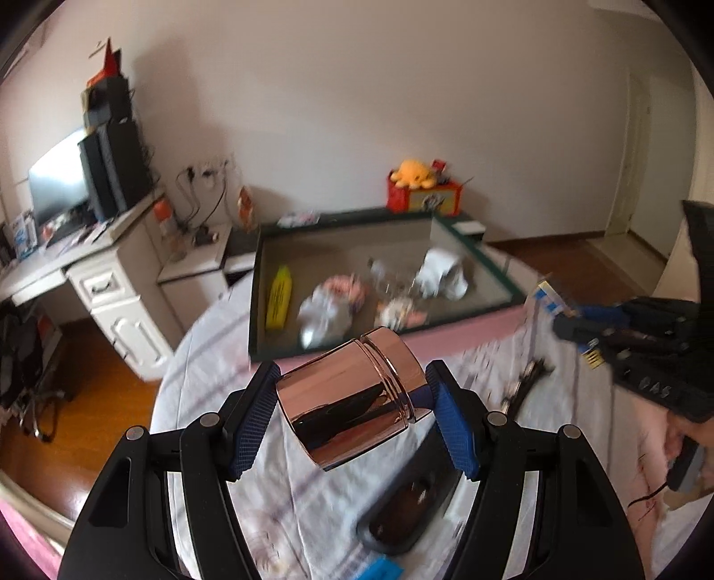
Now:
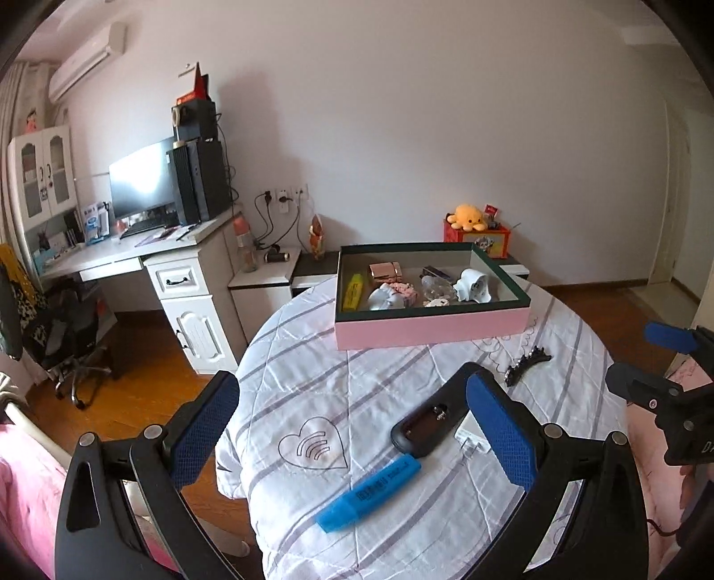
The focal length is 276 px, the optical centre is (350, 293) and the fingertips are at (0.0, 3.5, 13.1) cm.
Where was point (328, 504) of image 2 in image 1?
out of view
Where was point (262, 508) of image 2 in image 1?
out of view
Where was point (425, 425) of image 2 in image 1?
[402, 513]
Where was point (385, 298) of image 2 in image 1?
[321, 312]
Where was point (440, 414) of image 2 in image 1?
[421, 493]
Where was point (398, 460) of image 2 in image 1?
[372, 567]
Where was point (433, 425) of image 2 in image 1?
[413, 511]
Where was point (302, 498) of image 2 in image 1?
out of view
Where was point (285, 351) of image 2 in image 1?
[197, 405]
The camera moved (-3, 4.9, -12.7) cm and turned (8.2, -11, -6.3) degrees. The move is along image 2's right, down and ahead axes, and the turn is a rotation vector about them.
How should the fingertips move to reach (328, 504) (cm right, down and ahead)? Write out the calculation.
Match in image 1: out of view, so can't triangulate
Depth by eye: about 18.2 cm
Right of the camera: about -1.9 cm
Down from the camera: about 17.9 cm
From the fingertips = (right, down, depth) - fingertips = (-1.9, 17.9, 18.2) - (0.0, 3.5, 13.1) = (-1.9, 14.4, 5.1) cm
Between the fingers? no
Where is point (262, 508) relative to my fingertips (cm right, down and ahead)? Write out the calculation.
Match in image 1: out of view, so can't triangulate
Depth by eye: about 18.6 cm
Right of the camera: about -8.1 cm
Down from the camera: about 19.8 cm
From the fingertips = (right, down, depth) - fingertips = (-8.1, 19.8, 18.6) - (0.0, 3.5, 13.1) = (-8.1, 16.3, 5.5) cm
Between the fingers? no
